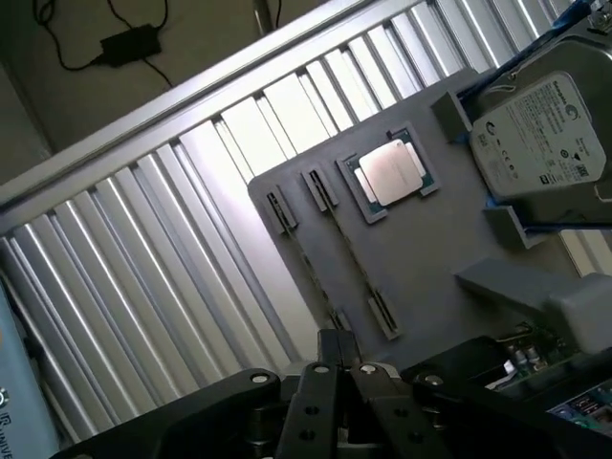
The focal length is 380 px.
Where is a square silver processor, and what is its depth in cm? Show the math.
Position in the image: (390, 176)
Opposite edges: (362, 188), (418, 158)
Span in pixels = √((418 − 362)² + (188 − 158)²) = 64 px
Physical span ≈ 4.9 cm
Distance = focal length × physical span / span in pixels = 380 × 4.9 / 64 = 29.1 cm
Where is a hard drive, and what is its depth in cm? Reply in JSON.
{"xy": [535, 143], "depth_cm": 22.1}
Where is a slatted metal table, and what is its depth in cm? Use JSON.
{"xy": [143, 268], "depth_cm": 31.6}
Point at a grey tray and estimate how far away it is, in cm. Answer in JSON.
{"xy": [449, 250], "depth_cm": 30.3}
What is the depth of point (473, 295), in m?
0.30
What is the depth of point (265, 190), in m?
0.30
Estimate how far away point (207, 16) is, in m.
1.13
